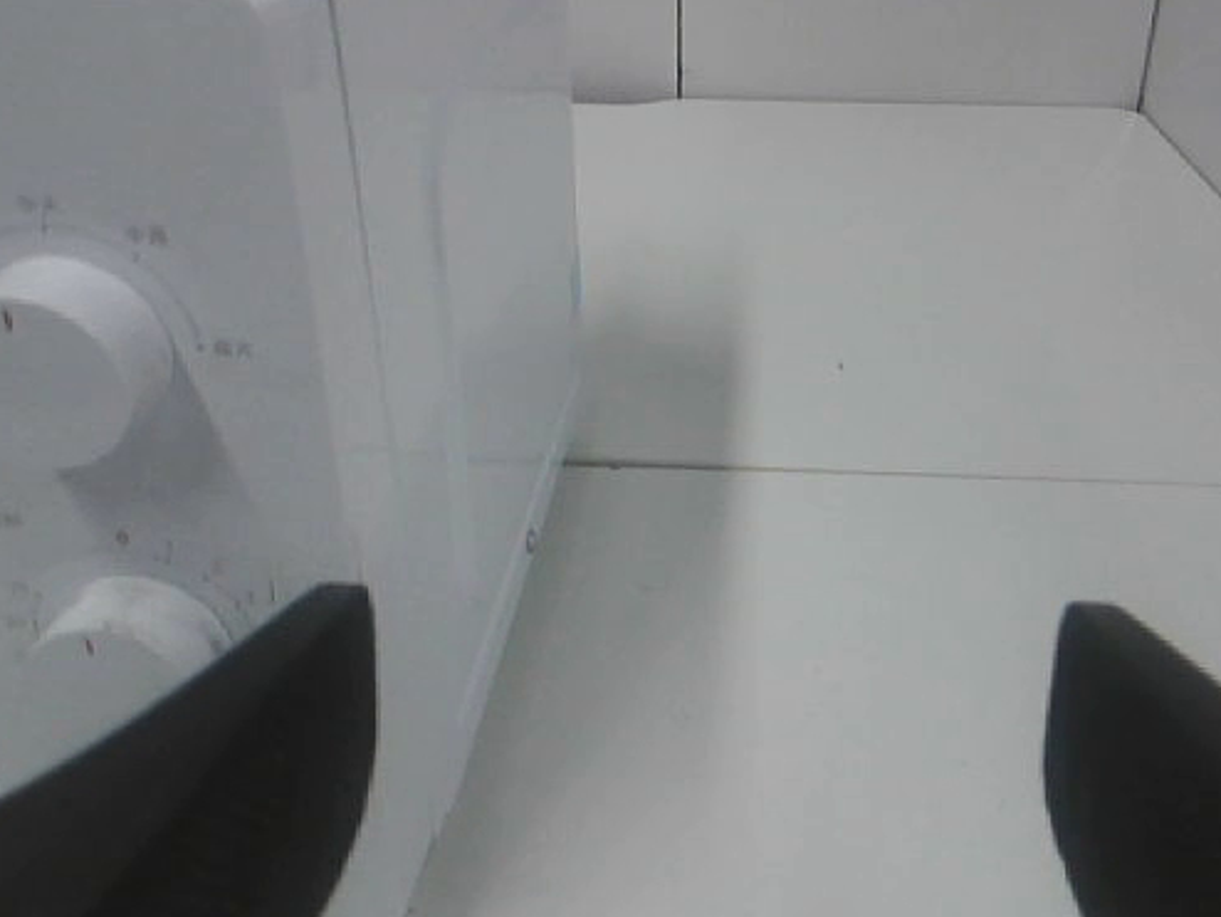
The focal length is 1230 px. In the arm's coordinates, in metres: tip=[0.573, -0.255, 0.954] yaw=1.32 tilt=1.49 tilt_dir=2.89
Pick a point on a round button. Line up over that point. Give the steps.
Round button: pixel (50, 359)
Where the gripper would land: below the picture
Offset right in the picture ~ -0.110 m
Offset up in the picture ~ 0.092 m
Picture right, in the arm's axes = (cos(yaw), sin(yaw)) = (cos(1.32), sin(1.32)) = (0.248, 0.969)
Picture up, in the arm's axes = (-sin(yaw), cos(yaw)) = (-0.969, 0.248)
Move = offset right * picture right + offset up * picture up = -0.110 * (0.248, 0.969) + 0.092 * (-0.969, 0.248) = (-0.116, -0.084) m
Goal = tip + move = (0.573, -0.255) + (-0.116, -0.084) = (0.457, -0.339) m
Distance to move = sqrt((-0.116)**2 + (-0.084)**2) = 0.143 m
Already lined up (within 0.02 m)? 0.143 >= 0.02, so no
